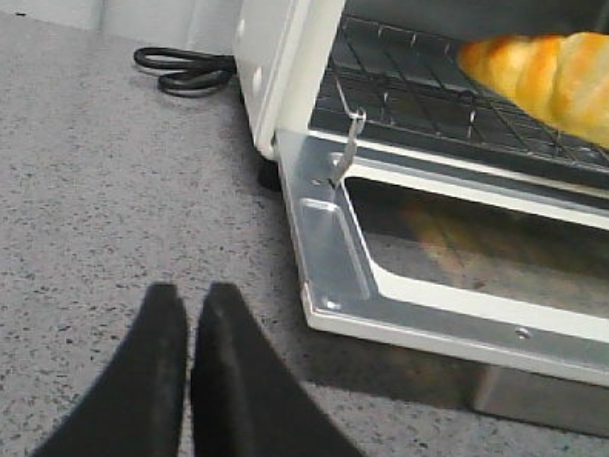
What is the depth gap between the gripper fingertips and the oven, along the approach direction only?
=> 25.3 centimeters
How far should you strafe to line up with the bread?
=> 20.0 centimeters right
What is the depth gap between the gripper fingertips and the bread, along the approach direction only?
=> 27.2 centimeters
Where does the oven sit, left or right, with respect to the gripper?
=> right
